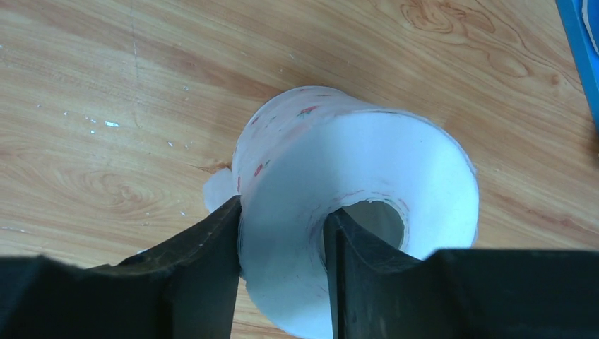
- I'd like the distance from the camera to the spot at pixel (411, 109). Give it in cm. Roughly is fine. Don't use digits.
- twenty-four centimetres
- I'd like the distance from the camera to the spot at pixel (36, 237). Give it in cm. Roughly is fine. Don't use digits.
- twenty-one centimetres
- I'd like the distance from the camera to the spot at pixel (186, 87). Give it in cm. Roughly is fine. Don't use digits.
- twenty centimetres
- I'd like the distance from the camera to the spot at pixel (117, 229). Give it in cm. Roughly is fine. Don't use digits.
- twenty-two centimetres
- I'd like the distance from the camera to the spot at pixel (398, 70). Give it in cm. Roughly is fine. Don't use digits.
- twenty-three centimetres
- I'd like the distance from the camera to the spot at pixel (90, 77). Give it in cm. Roughly is fine. Don't use digits.
- nineteen centimetres
- How much distance separates the camera from the spot at pixel (21, 120), in cm? Roughly is fine. Don't use digits.
- nineteen centimetres
